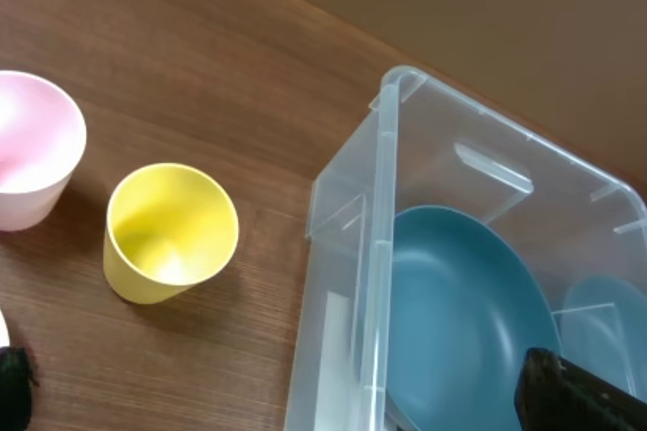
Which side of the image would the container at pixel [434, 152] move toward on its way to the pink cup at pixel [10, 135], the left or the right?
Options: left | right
left
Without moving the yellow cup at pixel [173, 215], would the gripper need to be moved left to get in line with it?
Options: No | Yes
Yes
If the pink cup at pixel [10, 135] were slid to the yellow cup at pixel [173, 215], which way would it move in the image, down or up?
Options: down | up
down
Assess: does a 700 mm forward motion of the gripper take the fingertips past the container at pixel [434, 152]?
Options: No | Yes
Yes
